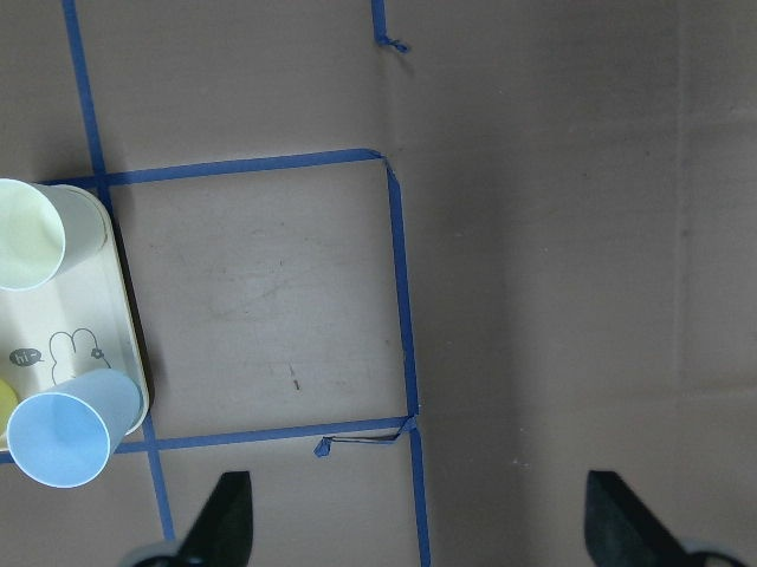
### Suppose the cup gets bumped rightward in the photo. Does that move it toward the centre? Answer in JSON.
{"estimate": "yes"}

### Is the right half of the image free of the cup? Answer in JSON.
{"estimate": "yes"}

